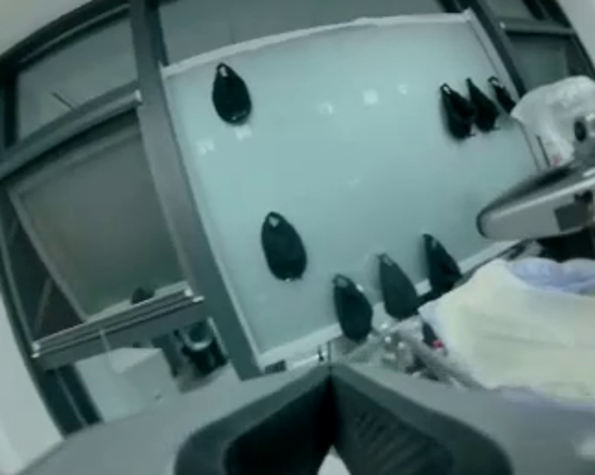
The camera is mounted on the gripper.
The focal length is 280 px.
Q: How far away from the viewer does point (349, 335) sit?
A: 98.8 centimetres or so.
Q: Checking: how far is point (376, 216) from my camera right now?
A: The depth is 104.7 centimetres.
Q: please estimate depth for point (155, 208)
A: 111.0 centimetres, roughly.
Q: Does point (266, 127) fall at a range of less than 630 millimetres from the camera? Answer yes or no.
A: no
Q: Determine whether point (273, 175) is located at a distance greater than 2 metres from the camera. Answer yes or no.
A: no
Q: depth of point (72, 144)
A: Roughly 96.7 centimetres.
